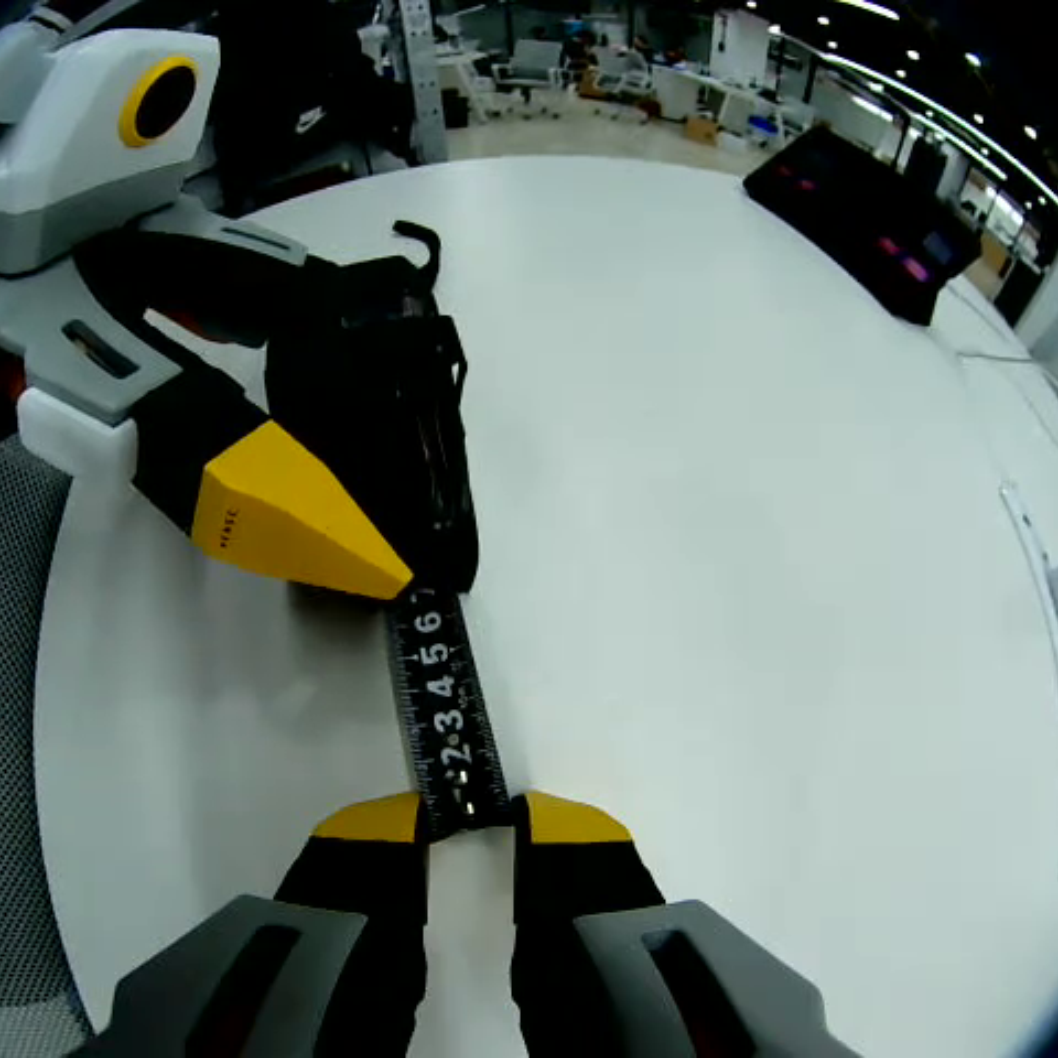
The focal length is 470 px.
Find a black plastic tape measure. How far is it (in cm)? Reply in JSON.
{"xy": [446, 721], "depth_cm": 11.5}
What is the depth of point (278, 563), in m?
0.10
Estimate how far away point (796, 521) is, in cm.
15.4
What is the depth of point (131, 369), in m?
0.08
